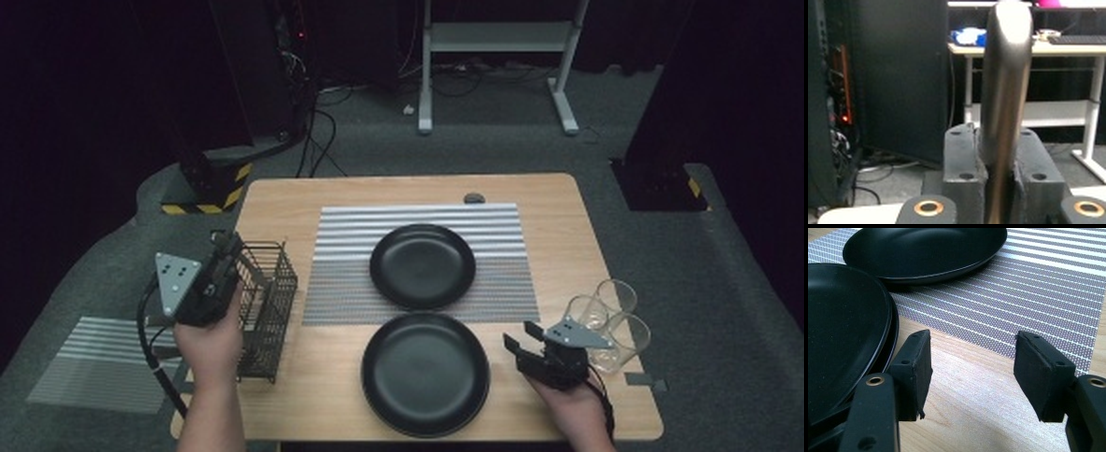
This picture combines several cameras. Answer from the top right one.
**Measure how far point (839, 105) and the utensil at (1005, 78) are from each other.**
Around 1.89 m.

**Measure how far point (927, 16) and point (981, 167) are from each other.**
Around 1.54 m.

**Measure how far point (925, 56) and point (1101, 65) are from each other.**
Around 0.95 m.

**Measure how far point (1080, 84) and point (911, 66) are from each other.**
Around 1.00 m.

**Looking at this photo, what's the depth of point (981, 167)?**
0.09 m.

